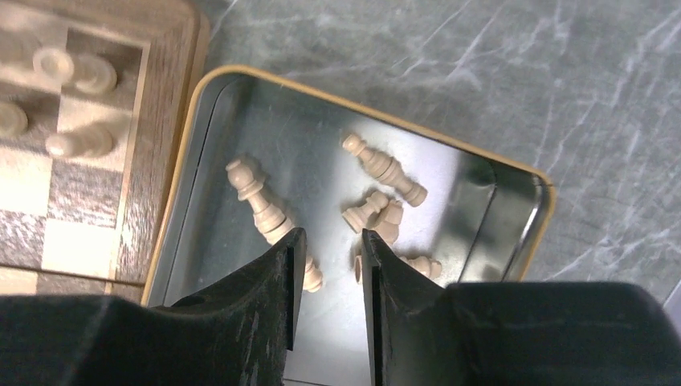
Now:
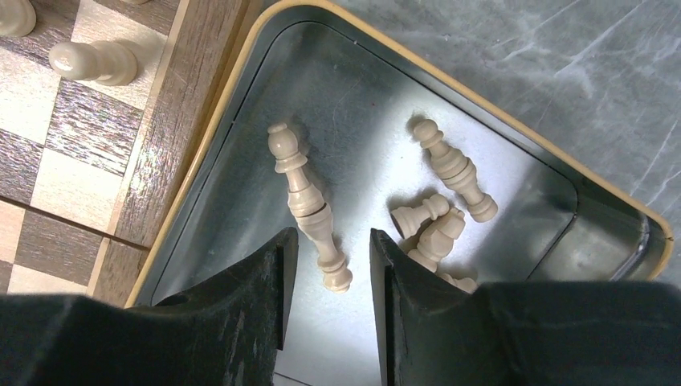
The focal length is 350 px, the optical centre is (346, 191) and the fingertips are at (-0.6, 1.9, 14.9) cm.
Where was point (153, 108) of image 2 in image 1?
[130, 169]
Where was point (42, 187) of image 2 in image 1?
[49, 251]
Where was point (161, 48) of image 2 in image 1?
[128, 122]
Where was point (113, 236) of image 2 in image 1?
[114, 280]
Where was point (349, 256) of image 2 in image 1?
[317, 257]
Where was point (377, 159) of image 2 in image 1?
[322, 173]
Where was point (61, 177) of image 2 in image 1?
[64, 239]
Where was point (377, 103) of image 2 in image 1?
[310, 129]
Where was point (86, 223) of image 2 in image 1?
[90, 273]
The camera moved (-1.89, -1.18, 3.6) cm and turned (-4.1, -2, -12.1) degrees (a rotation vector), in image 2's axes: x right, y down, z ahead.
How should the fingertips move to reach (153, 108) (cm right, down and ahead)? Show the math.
Same point in image 1: (130, 169)
Lens distortion: small
Without the rotation = (130, 169) rotated by (4.1, 2, 12.1) degrees = (156, 101)
Disparity in y = 101 - 108 = -7 px, too small to triangulate
Depth by eye ~ 13.6 cm
Right of the camera = (x - centre x) * depth / focal length = (153 - 346) * 13.6 / 350 = -7.5 cm
Down from the camera = (y - centre y) * depth / focal length = (108 - 191) * 13.6 / 350 = -3.2 cm
Offset = (right, down, depth) - fingertips = (-7.5, -3.2, 13.6) - (-0.6, 1.9, 14.9) = (-6.9, -5.1, -1.3) cm
Would the fingertips close on that exact spot? no
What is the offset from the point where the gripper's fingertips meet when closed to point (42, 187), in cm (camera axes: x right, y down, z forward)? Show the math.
Same point in image 1: (49, 251)
Lens distortion: small
Without the rotation = (49, 251) rotated by (4.1, 2, 12.1) degrees = (67, 164)
Disparity in x = 67 - 42 = 25 px
Pixels from centre = 67 - 346 = -279 px
Depth = (focal length * move right - pixels from centre * move ahead) / disparity = (350 * (-1.89) - (-279) * 3.6) / 25 = (-661.5 - (-1004.4)) / 25 = 342.9 / 25 = 13.7 cm
Right of the camera ~ -12.1 cm
Down from the camera ~ -0.1 cm
Offset = (right, down, depth) - fingertips = (-12.1, -0.1, 13.7) - (-0.6, 1.9, 14.9) = (-11.5, -2.0, -1.2) cm
Would the fingertips close on that exact spot? no
